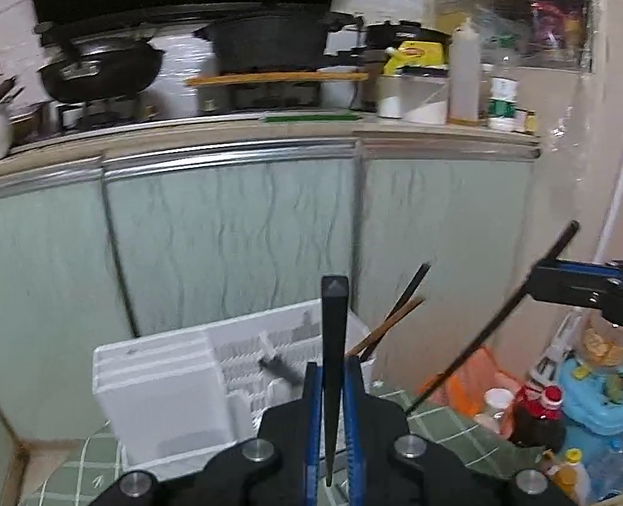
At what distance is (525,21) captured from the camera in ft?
2.543

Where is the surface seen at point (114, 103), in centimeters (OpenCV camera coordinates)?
(-50.7, -39.1, 86.1)

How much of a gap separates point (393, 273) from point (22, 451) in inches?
42.51

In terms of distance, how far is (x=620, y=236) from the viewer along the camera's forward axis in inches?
27.98

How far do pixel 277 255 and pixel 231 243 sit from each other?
0.090m

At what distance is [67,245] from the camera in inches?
23.98

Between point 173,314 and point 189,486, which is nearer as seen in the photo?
point 189,486

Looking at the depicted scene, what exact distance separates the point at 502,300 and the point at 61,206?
1016 mm

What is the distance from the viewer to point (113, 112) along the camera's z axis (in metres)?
0.835

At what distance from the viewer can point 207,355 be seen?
0.305 metres

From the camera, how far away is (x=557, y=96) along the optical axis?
675mm

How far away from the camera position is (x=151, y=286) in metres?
0.687

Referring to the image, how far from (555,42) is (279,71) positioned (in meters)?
0.679

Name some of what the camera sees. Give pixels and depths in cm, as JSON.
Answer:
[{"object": "white utensil rack", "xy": [177, 399], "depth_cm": 28.7}]

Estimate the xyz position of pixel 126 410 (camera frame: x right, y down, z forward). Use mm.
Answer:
(-153, 125, 274)

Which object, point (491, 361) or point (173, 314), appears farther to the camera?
point (491, 361)

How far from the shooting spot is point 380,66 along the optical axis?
93.3 centimetres

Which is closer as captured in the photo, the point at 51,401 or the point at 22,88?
the point at 22,88
